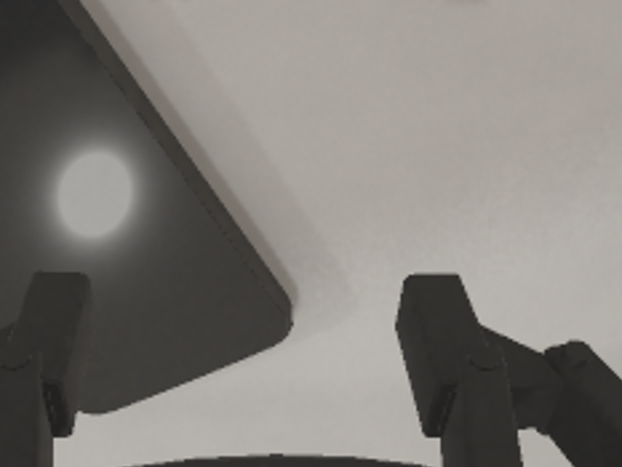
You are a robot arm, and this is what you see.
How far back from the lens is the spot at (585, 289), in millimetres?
About 210 mm from the camera.

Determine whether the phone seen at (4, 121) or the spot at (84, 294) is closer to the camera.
The spot at (84, 294) is nearer.

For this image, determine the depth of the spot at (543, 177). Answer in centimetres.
Its depth is about 18.6 cm.

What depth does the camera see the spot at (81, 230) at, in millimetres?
172 mm from the camera.

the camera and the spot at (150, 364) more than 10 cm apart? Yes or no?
yes

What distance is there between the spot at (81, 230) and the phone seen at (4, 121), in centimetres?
Around 3.4 cm, point to point.

